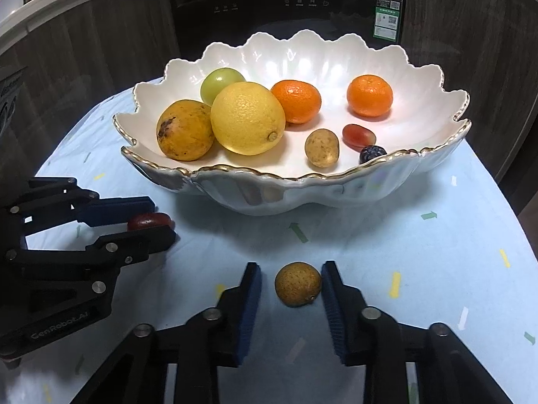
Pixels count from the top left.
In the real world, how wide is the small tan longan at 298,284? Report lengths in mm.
The small tan longan at 298,284: about 23 mm.

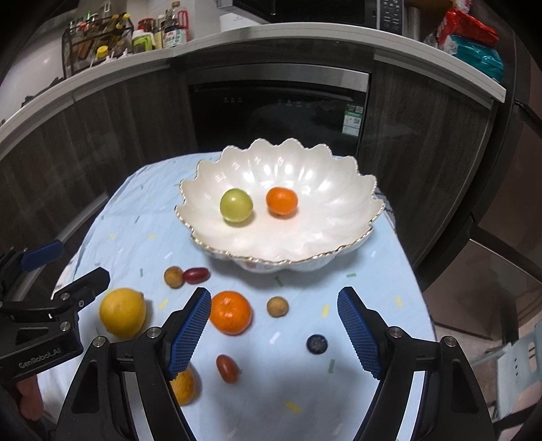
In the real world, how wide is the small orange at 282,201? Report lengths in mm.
The small orange at 282,201: about 45 mm.

